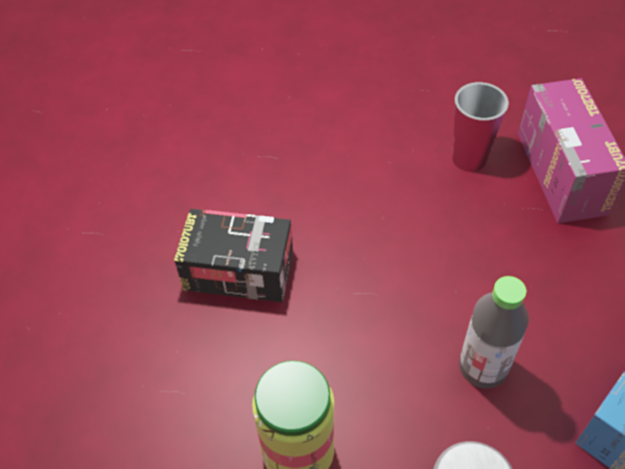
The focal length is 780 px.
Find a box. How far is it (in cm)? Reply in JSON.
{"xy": [571, 150], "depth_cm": 96.9}
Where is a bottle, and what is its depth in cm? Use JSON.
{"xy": [494, 334], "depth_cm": 79.4}
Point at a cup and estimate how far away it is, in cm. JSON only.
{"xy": [476, 130], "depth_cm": 99.9}
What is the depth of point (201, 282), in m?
0.95
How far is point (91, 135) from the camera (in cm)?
113.3
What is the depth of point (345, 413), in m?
0.88
